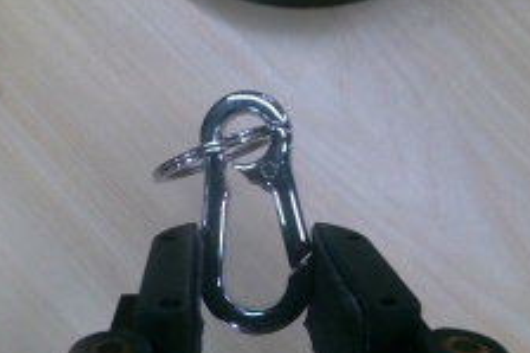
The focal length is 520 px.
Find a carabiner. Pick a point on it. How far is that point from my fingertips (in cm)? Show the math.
Where the fingertips would meet: pixel (250, 266), depth ≈ 11.2 cm
Carabiner: pixel (268, 171), depth ≈ 12.2 cm
Ahead = object depth - fingertip depth = 12.2 - 11.2 = 1.0 cm
Right of the fingertips ≈ 0.5 cm
Down from the fingertips ≈ -2.2 cm
Straight-line distance = sqrt(ahead^2 + right^2 + down^2) = sqrt(1.0^2 + 0.5^2 + (-2.2)^2) = 2.5 cm
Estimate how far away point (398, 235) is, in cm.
18.4
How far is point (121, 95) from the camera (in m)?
0.194
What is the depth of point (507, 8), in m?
0.174
